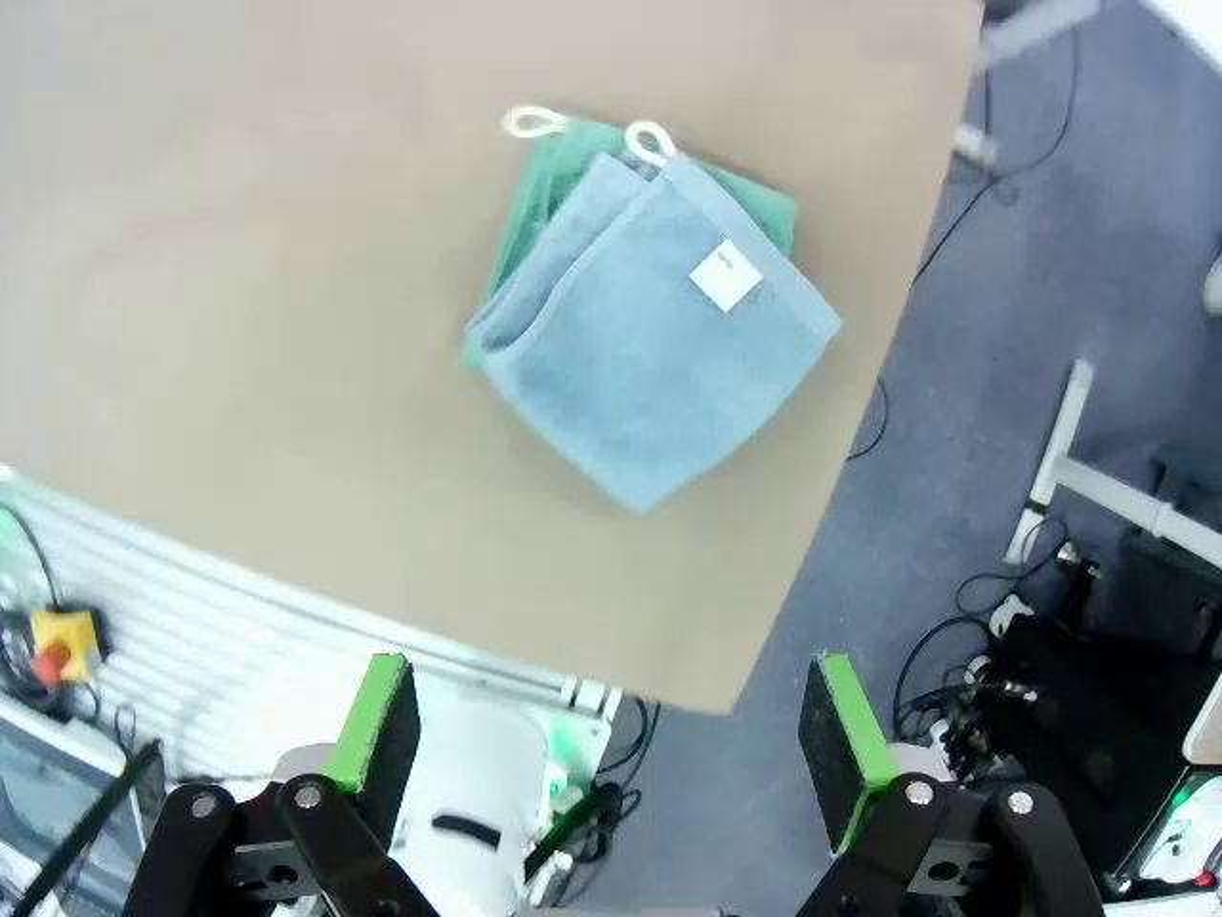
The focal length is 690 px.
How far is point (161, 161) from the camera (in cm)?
39.8
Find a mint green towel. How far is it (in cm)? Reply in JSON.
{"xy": [556, 182], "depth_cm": 40.0}
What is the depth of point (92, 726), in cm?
67.4
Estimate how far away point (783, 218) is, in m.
0.406
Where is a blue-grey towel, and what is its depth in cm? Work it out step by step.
Location: (659, 335)
Edges: (546, 438), (748, 216)
Apparent size = √((748 - 546)² + (438 - 216)²) = 300 px
True size ≈ 18.3 cm
Depth = focal length · true size / apparent size = 690 · 18.3 / 300 = 42.1 cm
